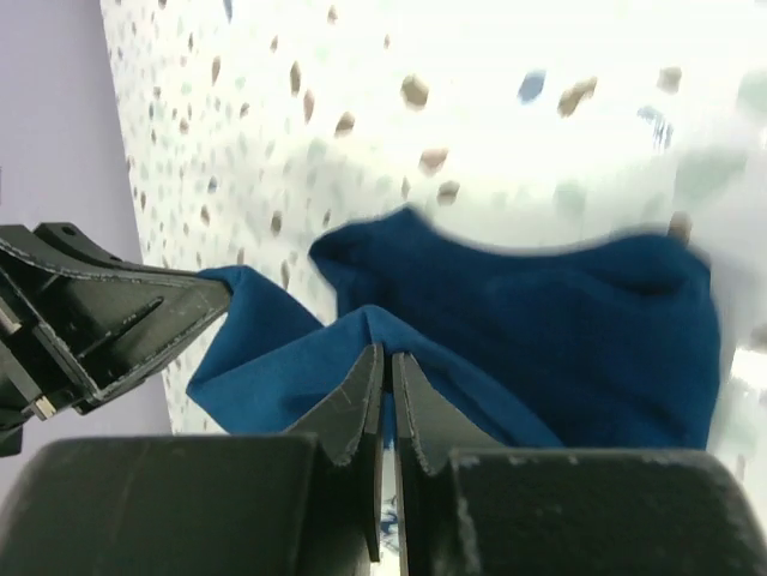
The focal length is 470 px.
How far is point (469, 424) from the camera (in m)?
0.084
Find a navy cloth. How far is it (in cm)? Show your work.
Pixel: (581, 347)
Opposite edges: (228, 316), (720, 339)
Apparent size = √((720 − 228)² + (339 − 316)²) = 493 px
Real size ≈ 20.2 cm
Distance = focal length × real size ÷ apparent size = 470 × 20.2 ÷ 493 = 19.3 cm
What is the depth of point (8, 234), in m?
0.229
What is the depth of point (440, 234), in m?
0.271
